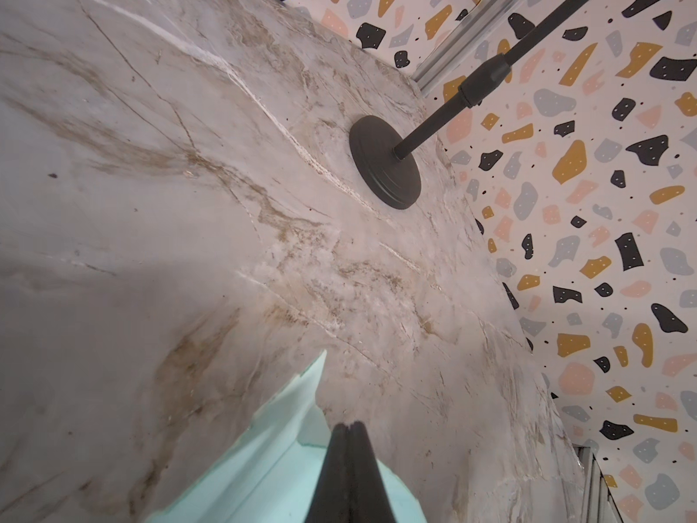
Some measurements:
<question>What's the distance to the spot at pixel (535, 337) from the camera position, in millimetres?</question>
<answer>about 558 mm</answer>
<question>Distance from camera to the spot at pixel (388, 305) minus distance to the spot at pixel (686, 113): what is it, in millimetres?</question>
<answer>about -131 mm</answer>
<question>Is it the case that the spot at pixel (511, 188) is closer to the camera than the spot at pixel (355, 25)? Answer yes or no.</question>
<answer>no</answer>
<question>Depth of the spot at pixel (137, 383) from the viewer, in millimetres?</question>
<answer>about 138 mm</answer>
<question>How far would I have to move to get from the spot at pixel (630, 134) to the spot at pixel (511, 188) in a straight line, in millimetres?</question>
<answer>about 166 mm</answer>
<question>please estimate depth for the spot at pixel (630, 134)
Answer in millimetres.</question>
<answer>about 450 mm</answer>
